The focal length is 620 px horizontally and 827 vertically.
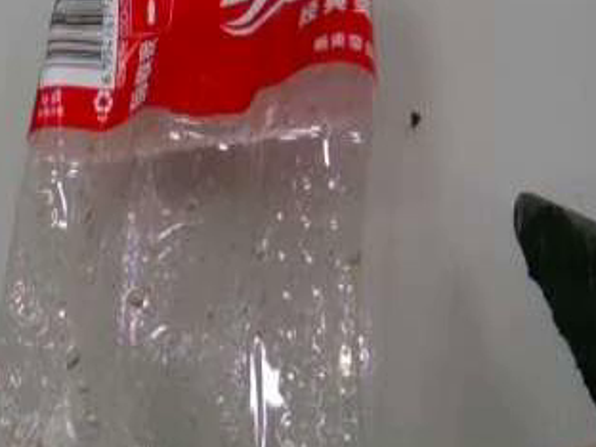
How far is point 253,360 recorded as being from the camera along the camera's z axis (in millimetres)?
141

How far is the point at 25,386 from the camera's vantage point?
14.7cm

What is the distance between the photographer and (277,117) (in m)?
0.156

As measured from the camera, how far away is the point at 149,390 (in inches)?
5.60

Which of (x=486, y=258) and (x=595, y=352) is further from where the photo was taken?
(x=486, y=258)

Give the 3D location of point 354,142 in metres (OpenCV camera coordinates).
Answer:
(0.013, -0.015, 0.154)

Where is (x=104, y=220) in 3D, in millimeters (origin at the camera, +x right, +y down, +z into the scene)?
(-51, -1, 159)

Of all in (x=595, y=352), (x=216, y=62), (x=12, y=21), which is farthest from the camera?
(x=12, y=21)

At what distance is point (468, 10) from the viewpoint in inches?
6.42

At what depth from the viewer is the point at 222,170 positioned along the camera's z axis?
0.513 feet

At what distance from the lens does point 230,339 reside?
0.143m

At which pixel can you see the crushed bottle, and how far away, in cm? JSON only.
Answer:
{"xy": [191, 253], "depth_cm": 15.2}

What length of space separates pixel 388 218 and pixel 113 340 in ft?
0.226

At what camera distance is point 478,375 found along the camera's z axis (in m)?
0.134

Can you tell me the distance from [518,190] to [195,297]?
0.074 m

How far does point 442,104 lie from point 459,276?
33 mm

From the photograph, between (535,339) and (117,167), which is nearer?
(535,339)

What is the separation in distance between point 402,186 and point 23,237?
10.0 cm
